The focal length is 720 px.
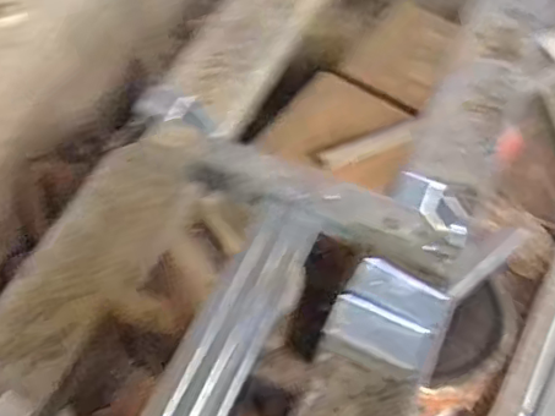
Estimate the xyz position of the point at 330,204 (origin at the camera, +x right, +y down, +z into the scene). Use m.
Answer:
(0.056, -0.003, 0.767)

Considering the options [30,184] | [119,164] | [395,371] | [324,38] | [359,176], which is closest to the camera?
[395,371]

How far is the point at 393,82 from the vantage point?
5.347ft

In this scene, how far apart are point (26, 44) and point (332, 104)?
666mm

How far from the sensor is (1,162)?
155.4 centimetres

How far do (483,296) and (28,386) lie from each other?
83.0 cm

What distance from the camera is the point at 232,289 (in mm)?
679

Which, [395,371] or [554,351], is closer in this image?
[395,371]

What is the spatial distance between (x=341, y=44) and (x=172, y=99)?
1.019m

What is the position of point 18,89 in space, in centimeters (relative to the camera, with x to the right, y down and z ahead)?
(-56.0, -25.6, 153.5)

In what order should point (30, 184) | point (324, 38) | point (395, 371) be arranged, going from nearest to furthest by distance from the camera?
point (395, 371) → point (30, 184) → point (324, 38)

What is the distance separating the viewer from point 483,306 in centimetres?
124.2

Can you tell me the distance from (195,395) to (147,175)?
26.1 cm

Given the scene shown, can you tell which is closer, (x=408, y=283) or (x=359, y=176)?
(x=408, y=283)

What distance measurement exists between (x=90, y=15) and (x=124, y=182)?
939 millimetres

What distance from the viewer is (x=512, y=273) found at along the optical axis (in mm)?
1747

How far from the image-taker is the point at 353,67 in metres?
1.717

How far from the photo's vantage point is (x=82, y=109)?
5.418 feet

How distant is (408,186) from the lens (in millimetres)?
755

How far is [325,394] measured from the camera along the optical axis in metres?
0.655

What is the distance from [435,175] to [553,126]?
1.389 m

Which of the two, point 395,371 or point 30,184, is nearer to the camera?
point 395,371

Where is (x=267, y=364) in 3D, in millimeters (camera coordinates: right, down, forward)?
(-9, 146, 670)
